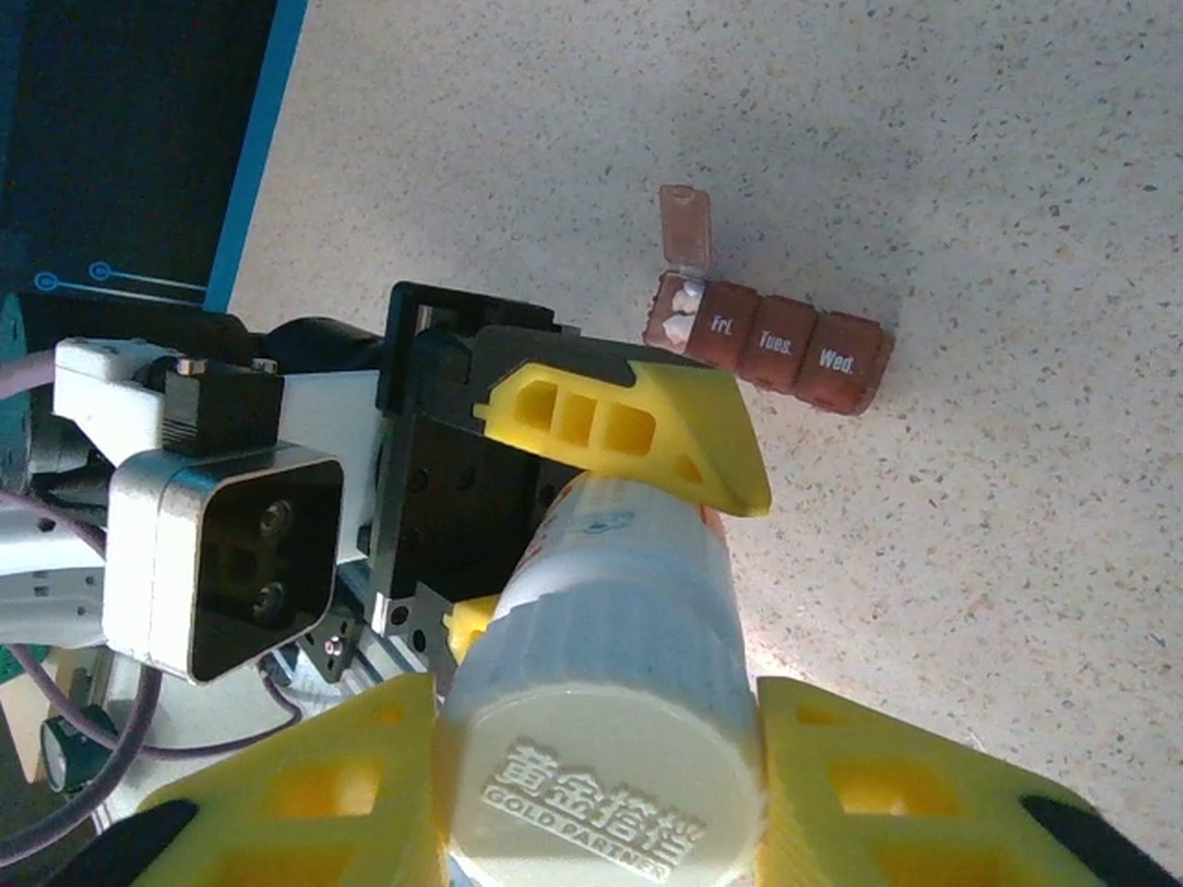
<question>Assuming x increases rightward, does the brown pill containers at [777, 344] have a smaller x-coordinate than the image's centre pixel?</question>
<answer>no</answer>
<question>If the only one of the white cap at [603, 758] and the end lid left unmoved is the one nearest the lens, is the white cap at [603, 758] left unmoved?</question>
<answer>yes</answer>
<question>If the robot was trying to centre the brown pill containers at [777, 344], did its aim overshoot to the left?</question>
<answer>yes</answer>
